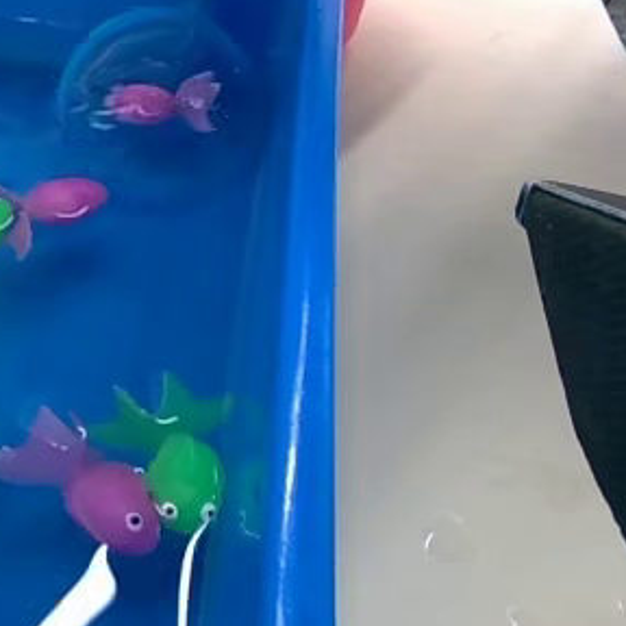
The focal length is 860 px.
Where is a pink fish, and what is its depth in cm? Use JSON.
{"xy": [138, 105], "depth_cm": 27.5}
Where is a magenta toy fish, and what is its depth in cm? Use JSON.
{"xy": [103, 492], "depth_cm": 17.7}
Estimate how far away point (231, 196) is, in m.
0.266
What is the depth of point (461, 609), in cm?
18.8
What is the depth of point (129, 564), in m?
0.176
